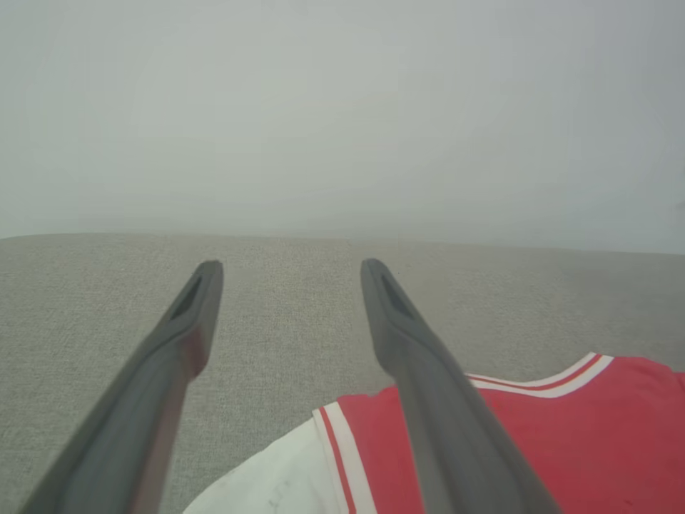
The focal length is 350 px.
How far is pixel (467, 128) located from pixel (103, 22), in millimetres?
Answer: 547 mm
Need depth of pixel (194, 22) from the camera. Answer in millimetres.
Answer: 433 mm
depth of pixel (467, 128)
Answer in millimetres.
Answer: 566 mm
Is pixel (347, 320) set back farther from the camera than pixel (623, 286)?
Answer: nope
